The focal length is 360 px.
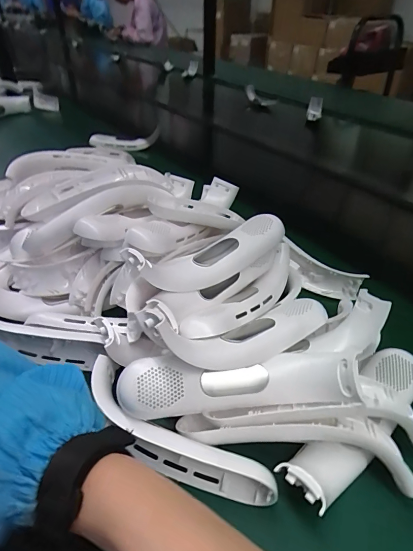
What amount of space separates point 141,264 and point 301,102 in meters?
1.348

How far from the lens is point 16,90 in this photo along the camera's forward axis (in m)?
1.306

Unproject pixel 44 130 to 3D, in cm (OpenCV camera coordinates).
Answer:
(-53.4, -48.1, 118.4)

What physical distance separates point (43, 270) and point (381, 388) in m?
0.395

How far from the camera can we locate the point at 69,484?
0.180 m

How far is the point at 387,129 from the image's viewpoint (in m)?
1.216

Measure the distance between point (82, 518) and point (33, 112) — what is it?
1322 mm

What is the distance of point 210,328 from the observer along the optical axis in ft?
1.092

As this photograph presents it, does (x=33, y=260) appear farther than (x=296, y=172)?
No

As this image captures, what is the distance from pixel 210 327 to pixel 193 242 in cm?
14.9

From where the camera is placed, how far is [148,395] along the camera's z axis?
11.64 inches

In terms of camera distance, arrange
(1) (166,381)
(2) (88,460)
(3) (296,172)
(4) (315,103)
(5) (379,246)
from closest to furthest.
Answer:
(2) (88,460) < (1) (166,381) < (4) (315,103) < (3) (296,172) < (5) (379,246)

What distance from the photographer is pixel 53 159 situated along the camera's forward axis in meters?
0.546

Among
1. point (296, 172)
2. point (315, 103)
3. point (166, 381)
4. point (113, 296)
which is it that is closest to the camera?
point (166, 381)

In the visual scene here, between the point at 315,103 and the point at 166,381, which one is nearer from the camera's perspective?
the point at 166,381

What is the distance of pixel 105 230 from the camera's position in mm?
420

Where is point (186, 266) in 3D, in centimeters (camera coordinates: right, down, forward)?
(-2.2, -1.0, 39.3)

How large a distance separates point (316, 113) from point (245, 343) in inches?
45.50

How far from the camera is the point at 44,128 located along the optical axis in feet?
3.896

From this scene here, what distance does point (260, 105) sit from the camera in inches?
54.70

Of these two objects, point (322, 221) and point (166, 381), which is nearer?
point (166, 381)

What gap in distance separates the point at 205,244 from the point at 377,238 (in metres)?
1.948

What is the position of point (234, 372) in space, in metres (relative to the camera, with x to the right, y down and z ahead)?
(0.025, 0.088, 0.324)
